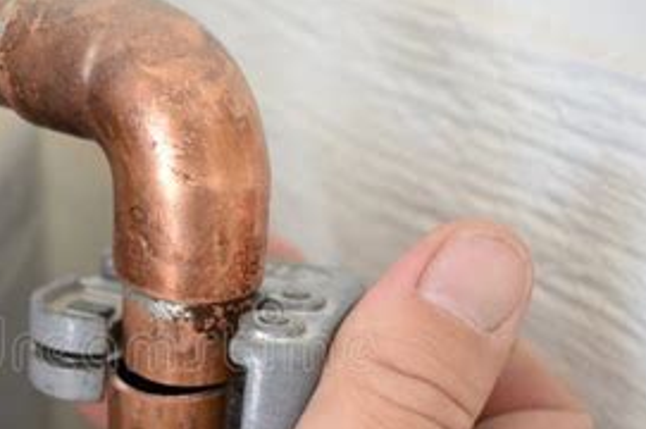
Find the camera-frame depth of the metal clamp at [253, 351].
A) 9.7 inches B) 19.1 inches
A)
